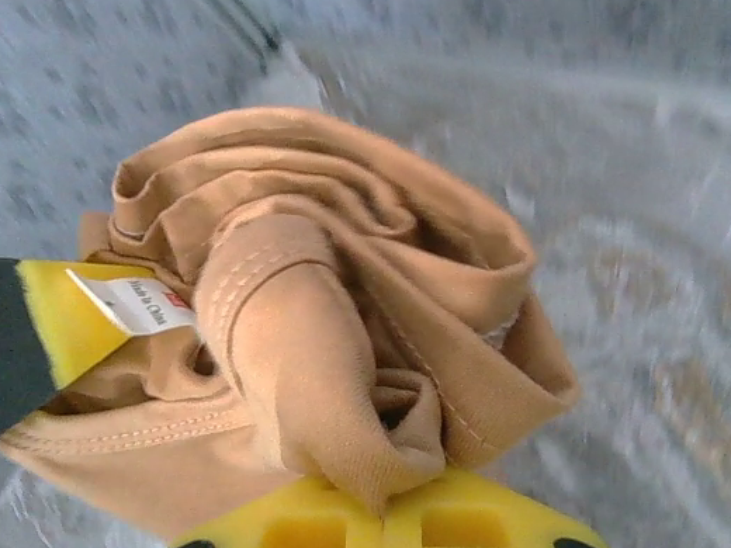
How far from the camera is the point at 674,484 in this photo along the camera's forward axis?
0.285 meters

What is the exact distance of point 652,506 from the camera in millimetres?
285

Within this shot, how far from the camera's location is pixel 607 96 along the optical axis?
39.0cm

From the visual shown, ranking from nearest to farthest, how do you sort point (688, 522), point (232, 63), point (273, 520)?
point (273, 520), point (688, 522), point (232, 63)

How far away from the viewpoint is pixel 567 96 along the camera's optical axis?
40.6 centimetres

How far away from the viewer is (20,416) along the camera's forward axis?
14.1cm

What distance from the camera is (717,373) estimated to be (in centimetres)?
29.4

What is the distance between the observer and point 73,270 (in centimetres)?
14.8

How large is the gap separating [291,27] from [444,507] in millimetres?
635

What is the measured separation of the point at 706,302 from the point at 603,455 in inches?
4.18

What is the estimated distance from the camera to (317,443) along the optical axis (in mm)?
74

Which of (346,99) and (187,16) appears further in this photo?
(187,16)

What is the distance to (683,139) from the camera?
13.85 inches

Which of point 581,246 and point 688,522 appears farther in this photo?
point 581,246

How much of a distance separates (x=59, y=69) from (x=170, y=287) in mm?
470

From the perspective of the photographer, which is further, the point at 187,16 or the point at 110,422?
the point at 187,16

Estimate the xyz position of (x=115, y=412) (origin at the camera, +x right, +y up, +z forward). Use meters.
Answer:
(-0.065, -0.036, 0.143)

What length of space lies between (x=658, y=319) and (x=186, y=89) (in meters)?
0.537

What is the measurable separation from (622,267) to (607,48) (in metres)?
0.171

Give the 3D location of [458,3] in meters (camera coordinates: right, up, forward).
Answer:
(0.075, 0.218, 0.438)

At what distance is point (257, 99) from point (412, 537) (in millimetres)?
578

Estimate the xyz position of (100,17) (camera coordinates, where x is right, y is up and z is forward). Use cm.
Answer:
(-25.6, 24.8, 53.0)

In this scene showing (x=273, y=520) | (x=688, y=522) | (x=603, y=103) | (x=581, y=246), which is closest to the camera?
(x=273, y=520)
